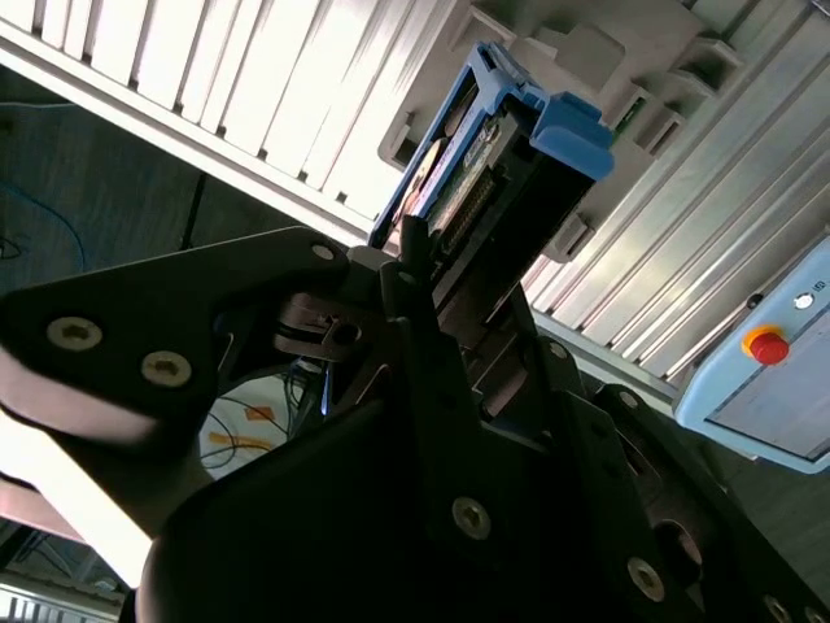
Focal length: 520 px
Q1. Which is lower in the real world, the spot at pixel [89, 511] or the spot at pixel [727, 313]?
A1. The spot at pixel [727, 313].

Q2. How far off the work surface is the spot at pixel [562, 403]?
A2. Approx. 37.7 centimeters.

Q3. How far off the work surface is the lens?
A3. Approx. 45.5 centimeters.

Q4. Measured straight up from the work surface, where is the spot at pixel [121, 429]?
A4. Approx. 41.0 centimeters.

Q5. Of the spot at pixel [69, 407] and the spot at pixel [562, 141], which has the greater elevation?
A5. The spot at pixel [69, 407].

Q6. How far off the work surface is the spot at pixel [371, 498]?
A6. Approx. 40.9 centimeters.

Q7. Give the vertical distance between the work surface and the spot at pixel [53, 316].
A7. Approx. 39.9 centimeters.

